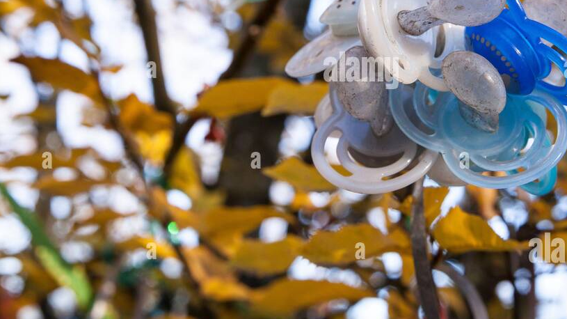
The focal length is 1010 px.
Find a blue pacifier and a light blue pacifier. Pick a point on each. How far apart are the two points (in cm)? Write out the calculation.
Blue pacifier: pixel (538, 38), depth ≈ 25.7 cm
Light blue pacifier: pixel (483, 143), depth ≈ 26.6 cm
Difference in the image plane ≈ 3.0 cm
Depth difference = 26.6 - 25.7 = 0.9 cm
Distance = sqrt(difference in the image plane^2 + depth difference^2) = sqrt(3.0^2 + 0.9^2) = 3.1 cm
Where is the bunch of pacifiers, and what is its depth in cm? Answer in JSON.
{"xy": [449, 78], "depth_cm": 25.0}
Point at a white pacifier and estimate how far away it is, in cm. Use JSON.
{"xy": [420, 17], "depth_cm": 25.0}
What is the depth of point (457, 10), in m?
0.241
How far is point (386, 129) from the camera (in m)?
0.276
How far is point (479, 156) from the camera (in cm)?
26.8
